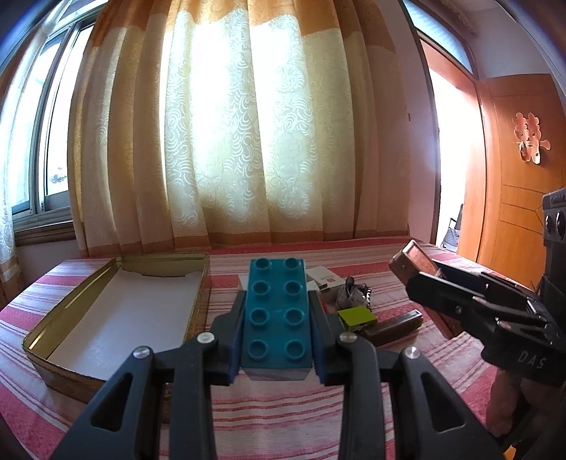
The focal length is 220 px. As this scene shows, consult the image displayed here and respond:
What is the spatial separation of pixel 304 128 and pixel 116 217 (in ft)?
1.728

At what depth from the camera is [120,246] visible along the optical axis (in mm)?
465

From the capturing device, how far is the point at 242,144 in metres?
0.463

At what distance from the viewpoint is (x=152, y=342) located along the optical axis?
0.640 ft

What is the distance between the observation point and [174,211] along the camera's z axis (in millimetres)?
476

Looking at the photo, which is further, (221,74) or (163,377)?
(221,74)

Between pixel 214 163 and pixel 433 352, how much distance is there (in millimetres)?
570

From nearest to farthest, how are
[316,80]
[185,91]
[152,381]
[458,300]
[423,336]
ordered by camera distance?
1. [152,381]
2. [458,300]
3. [423,336]
4. [185,91]
5. [316,80]

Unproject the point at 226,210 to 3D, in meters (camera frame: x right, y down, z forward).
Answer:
(-0.125, -0.079, 0.528)

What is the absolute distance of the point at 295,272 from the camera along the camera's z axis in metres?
0.112

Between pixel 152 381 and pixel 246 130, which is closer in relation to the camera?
pixel 152 381

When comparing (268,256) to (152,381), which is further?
(268,256)

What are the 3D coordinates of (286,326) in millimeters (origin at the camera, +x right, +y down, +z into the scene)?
(4, 37, 90)

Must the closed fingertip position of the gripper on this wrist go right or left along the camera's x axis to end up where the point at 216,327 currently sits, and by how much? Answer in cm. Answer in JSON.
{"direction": "left", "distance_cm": 2.6}

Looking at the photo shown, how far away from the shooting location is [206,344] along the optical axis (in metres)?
0.071

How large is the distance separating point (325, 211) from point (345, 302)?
0.378m

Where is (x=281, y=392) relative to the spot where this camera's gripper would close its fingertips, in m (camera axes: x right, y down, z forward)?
(0.004, 0.095, 0.025)

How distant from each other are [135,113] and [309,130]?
1.435 ft

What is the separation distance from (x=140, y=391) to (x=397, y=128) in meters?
0.778

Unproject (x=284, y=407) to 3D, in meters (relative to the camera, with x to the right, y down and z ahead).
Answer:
(0.006, 0.135, 0.139)

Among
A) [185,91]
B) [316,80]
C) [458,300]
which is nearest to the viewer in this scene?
[458,300]

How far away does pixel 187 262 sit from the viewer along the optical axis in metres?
0.360

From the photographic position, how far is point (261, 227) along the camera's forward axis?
1.817ft

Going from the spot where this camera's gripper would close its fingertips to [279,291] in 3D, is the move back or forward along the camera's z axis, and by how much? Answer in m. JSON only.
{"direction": "back", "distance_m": 0.026}

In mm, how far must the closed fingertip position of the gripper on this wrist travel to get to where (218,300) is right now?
205

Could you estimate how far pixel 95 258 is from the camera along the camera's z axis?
0.443m

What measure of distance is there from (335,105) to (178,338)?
2.074ft
